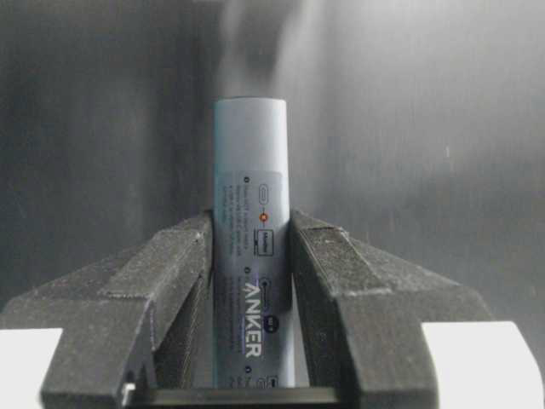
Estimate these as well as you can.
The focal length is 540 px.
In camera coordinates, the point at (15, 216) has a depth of 9.7 inches.
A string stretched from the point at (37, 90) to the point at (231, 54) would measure 3.9 inches.
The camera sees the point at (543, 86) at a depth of 11.4 inches.
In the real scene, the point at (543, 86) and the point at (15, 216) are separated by 10.8 inches, point to point.
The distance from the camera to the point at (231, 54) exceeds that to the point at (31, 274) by 1.7 inches.
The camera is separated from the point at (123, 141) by 10.3 inches.
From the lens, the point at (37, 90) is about 10.5 inches away.
